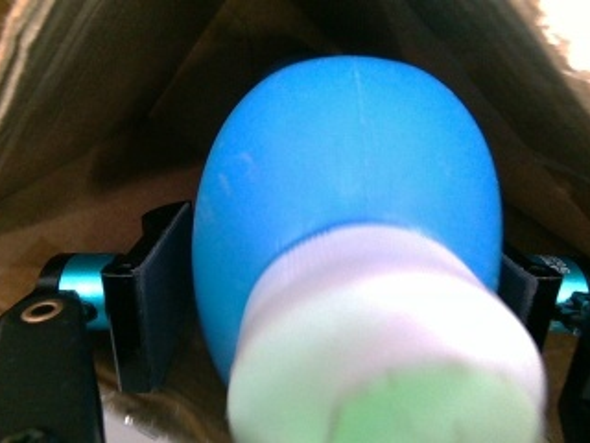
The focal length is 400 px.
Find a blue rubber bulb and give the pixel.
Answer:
[347, 174]

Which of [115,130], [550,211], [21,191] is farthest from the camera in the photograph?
[115,130]

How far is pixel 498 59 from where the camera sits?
0.231 feet

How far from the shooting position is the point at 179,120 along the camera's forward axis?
0.213 m

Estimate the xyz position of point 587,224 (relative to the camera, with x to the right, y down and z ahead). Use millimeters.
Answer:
(63, 1, 88)

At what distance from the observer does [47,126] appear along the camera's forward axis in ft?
0.267

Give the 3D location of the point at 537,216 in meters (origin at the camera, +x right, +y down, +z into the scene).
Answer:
(0.075, -0.001, 0.126)

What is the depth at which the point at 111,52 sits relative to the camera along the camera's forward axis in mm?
88

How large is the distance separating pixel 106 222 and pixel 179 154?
0.307ft

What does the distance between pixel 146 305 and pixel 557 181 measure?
9.5 cm

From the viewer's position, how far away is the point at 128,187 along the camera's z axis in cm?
14.0

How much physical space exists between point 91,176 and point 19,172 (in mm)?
42

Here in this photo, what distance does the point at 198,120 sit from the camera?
21.3 centimetres

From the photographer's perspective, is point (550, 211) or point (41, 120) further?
point (550, 211)

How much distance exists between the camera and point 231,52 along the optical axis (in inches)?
7.91

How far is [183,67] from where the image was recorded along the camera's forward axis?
0.202 metres

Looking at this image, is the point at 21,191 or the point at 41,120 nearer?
the point at 41,120
